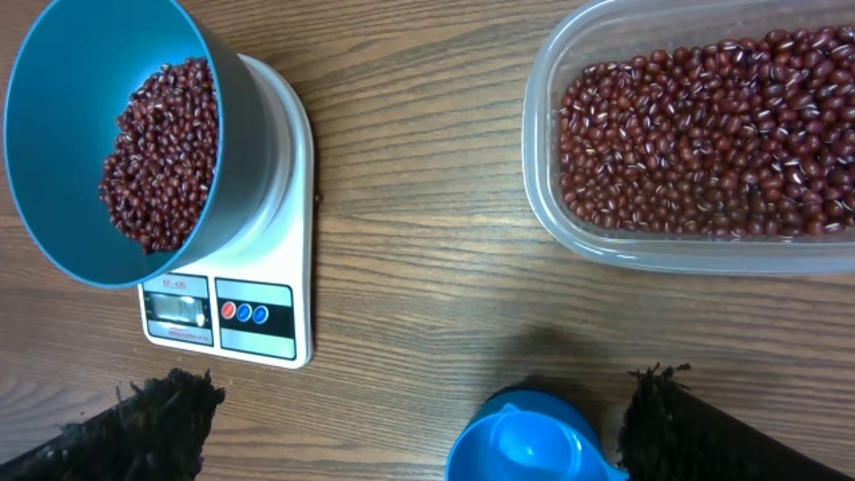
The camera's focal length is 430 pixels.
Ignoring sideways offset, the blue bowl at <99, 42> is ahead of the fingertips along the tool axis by 8.7 in.
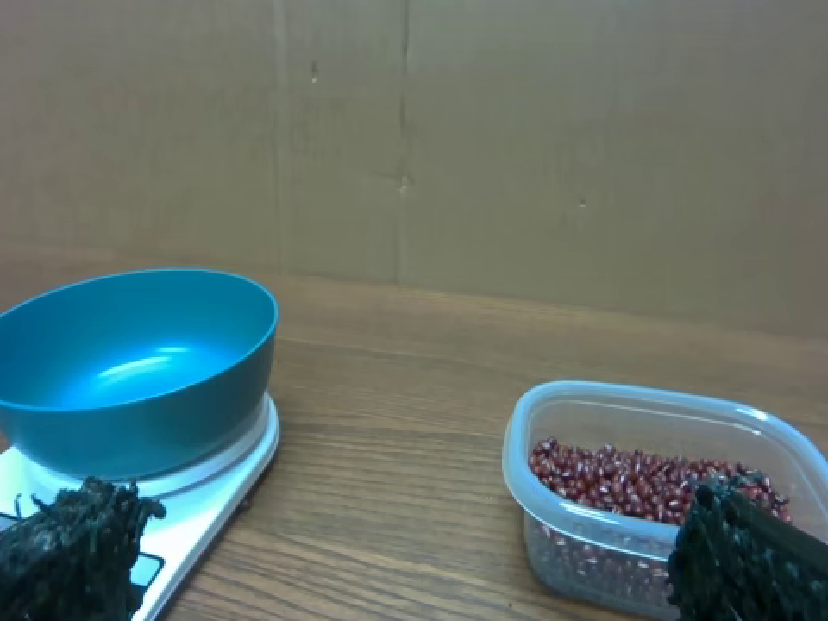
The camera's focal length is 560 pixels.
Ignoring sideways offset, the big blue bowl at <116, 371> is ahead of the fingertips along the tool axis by 10.3 in.
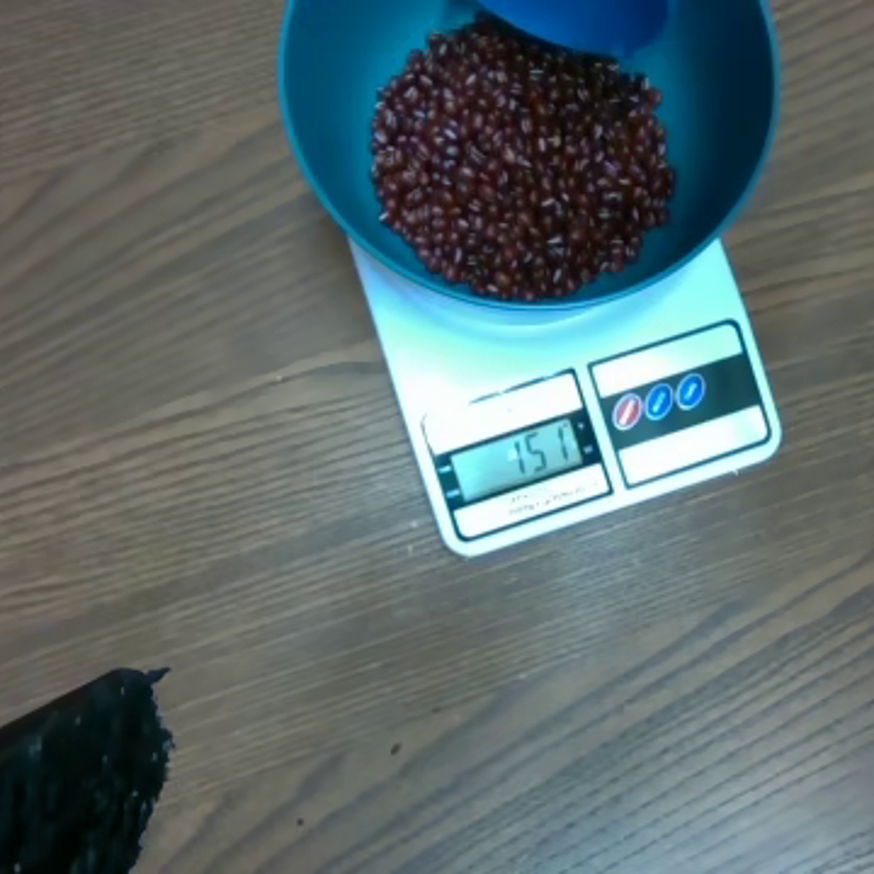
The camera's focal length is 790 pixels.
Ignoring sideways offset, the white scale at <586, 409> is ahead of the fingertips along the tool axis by 9.3 in.
